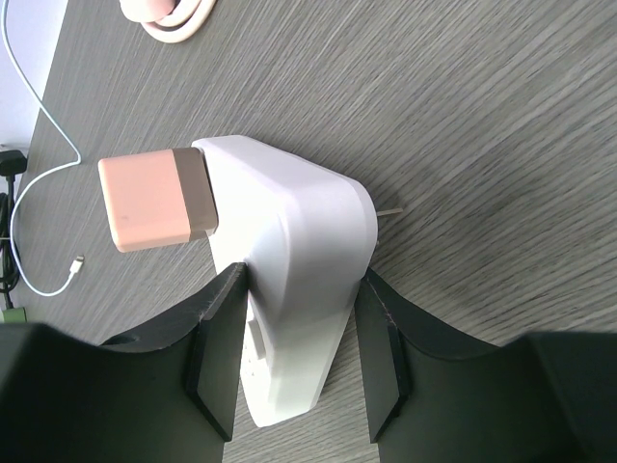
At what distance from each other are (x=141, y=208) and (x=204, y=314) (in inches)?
3.60

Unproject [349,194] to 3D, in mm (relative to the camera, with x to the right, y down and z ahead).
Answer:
(12, -11, 119)

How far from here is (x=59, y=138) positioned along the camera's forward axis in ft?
1.492

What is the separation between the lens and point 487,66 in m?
0.136

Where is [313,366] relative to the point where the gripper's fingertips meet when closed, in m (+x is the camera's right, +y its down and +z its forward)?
(0.004, 0.038, 0.008)

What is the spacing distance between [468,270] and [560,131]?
0.187 feet

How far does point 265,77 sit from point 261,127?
1.09 inches

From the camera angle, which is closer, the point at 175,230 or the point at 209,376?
the point at 209,376

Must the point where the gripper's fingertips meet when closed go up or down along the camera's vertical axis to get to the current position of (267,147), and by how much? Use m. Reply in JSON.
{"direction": "up", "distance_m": 0.056}

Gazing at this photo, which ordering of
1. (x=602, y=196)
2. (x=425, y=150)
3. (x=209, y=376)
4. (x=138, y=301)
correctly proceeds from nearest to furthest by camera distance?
(x=209, y=376) < (x=602, y=196) < (x=425, y=150) < (x=138, y=301)

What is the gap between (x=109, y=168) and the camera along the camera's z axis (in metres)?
0.165

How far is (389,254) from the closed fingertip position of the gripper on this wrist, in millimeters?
43

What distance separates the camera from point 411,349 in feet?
0.233

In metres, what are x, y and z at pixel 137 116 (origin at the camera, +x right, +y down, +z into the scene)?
(-0.146, -0.097, 0.317)

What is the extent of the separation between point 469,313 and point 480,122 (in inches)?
2.85

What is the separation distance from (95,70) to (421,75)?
1.152ft

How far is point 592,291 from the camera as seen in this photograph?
120 mm

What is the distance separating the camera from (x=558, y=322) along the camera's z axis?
0.126 meters

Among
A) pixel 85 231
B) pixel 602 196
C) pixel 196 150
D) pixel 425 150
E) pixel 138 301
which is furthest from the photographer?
pixel 85 231

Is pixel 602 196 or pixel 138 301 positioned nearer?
pixel 602 196

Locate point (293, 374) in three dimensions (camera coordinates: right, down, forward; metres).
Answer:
(-0.007, 0.059, 0.155)

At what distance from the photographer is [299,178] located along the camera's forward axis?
12.5 centimetres

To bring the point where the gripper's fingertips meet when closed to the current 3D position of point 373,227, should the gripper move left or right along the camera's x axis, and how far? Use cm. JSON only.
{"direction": "right", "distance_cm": 2.3}

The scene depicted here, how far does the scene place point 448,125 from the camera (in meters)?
0.147

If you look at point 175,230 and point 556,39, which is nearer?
point 556,39

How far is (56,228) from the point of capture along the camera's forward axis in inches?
19.04

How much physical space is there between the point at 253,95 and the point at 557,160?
0.527 ft
